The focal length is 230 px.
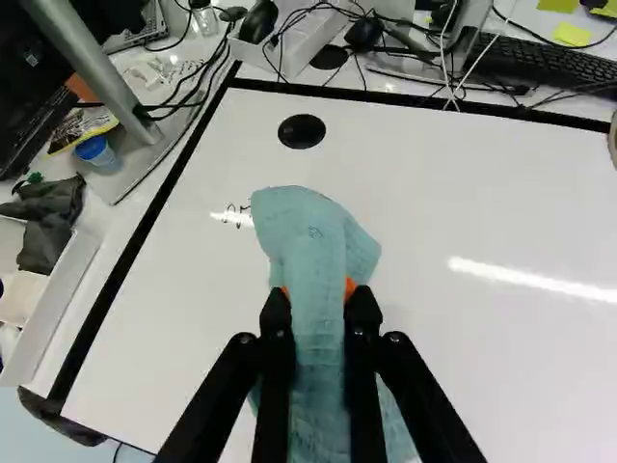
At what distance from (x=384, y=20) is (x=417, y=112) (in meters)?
0.278

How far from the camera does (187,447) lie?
0.258 ft

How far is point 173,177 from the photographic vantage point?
0.465 m

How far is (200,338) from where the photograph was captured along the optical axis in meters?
0.296

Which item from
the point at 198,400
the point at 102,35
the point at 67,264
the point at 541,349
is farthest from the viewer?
the point at 102,35

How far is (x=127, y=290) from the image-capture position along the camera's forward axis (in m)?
0.324

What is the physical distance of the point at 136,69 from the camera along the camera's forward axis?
0.587 meters

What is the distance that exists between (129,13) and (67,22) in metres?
0.244

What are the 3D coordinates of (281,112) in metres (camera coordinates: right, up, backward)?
(-0.071, 0.255, -0.453)

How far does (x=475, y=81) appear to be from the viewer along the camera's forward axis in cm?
44.0

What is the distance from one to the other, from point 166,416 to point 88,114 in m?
0.614

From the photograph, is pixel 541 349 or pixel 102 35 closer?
pixel 541 349

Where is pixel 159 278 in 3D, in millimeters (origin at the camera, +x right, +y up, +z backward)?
(-228, -54, -330)

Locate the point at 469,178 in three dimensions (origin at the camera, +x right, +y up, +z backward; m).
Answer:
(0.247, 0.102, -0.373)

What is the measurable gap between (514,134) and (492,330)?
1.157 ft

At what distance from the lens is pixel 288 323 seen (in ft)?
0.394

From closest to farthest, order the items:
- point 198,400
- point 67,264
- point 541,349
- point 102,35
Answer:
point 198,400
point 541,349
point 67,264
point 102,35

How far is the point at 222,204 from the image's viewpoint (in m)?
0.376

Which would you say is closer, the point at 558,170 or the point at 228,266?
the point at 228,266

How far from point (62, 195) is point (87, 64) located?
268mm

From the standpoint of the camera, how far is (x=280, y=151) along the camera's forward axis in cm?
41.5

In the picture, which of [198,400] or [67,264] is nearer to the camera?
[198,400]

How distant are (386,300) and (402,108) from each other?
37.0cm
